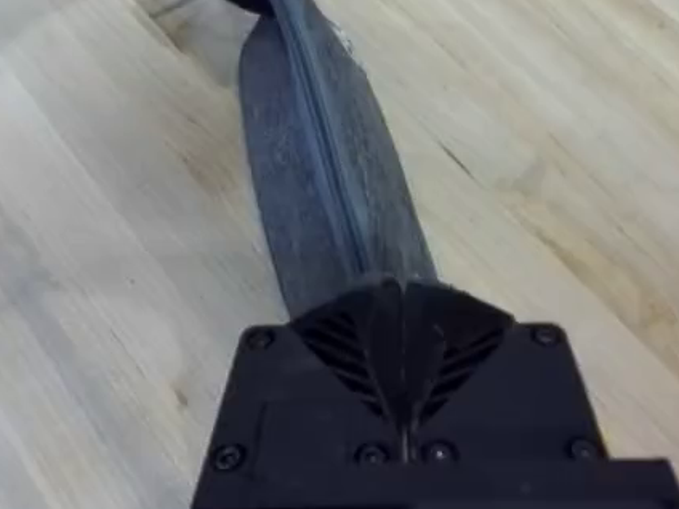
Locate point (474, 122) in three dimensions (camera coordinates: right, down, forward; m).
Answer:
(0.089, -0.087, 0.379)

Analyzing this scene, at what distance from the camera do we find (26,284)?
1.075 ft

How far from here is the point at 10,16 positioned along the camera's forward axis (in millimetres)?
407

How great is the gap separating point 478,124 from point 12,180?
281 mm

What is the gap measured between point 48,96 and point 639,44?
1.332 feet

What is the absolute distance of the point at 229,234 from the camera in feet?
1.12

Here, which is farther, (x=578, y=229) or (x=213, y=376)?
(x=578, y=229)

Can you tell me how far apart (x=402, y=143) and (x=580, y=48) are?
0.16 metres

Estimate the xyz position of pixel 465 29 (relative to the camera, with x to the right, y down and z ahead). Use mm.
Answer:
(91, -163, 414)

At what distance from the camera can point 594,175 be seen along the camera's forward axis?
36.3cm

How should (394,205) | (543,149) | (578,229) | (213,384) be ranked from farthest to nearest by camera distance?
(543,149), (578,229), (213,384), (394,205)

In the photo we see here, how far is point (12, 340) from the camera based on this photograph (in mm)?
315

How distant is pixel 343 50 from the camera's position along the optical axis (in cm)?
30.5

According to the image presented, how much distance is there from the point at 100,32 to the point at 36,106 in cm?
6.7

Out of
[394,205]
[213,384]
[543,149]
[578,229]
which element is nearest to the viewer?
[394,205]

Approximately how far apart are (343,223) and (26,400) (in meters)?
0.18

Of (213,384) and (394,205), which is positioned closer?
(394,205)

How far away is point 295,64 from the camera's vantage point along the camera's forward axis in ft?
0.90

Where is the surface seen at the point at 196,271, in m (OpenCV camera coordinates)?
(-0.078, 0.009, 0.331)

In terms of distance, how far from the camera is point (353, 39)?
408mm

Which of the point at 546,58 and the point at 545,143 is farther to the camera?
the point at 546,58

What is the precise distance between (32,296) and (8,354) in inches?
1.23

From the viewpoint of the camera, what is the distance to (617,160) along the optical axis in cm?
36.9
